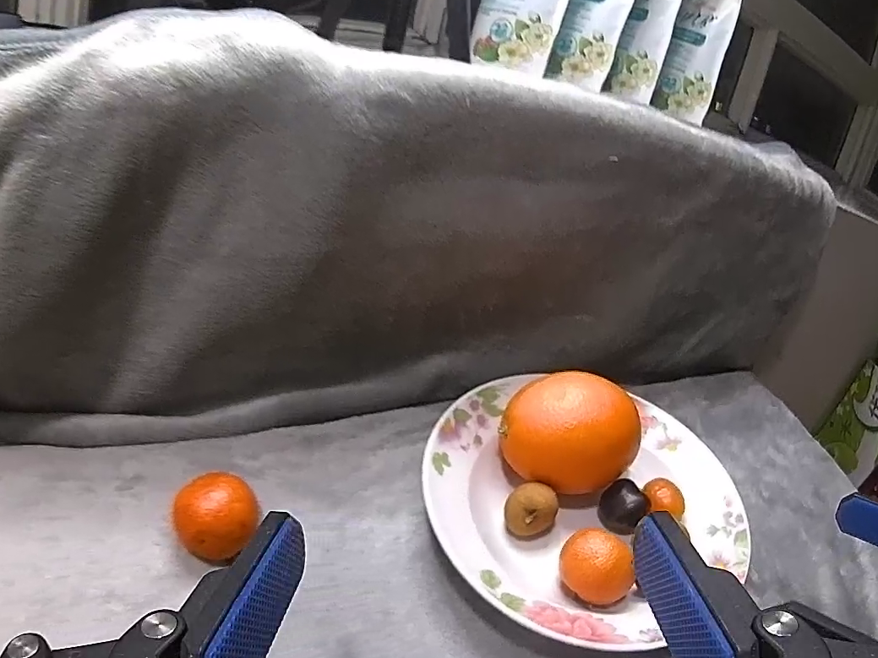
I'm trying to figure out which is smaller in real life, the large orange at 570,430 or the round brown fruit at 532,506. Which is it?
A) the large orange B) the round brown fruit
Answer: B)
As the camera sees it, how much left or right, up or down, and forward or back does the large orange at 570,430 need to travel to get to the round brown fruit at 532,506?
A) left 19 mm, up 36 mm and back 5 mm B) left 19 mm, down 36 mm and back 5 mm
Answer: B)
